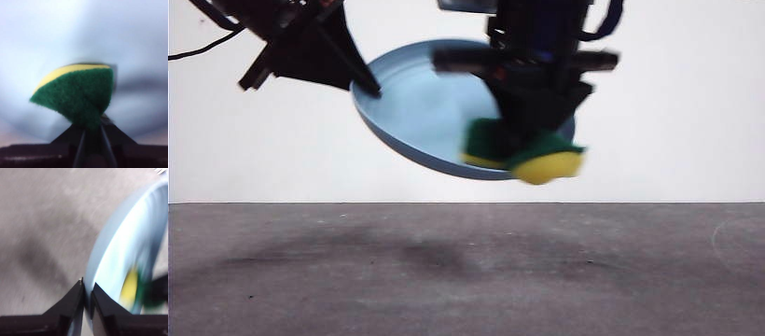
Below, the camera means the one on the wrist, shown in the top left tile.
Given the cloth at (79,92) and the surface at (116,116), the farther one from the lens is the surface at (116,116).
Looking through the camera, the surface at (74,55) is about five inches away.
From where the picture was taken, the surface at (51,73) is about five inches away.
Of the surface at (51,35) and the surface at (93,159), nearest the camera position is the surface at (93,159).
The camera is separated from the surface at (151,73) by five inches.
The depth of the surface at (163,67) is five inches.
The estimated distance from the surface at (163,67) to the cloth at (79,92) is three inches.
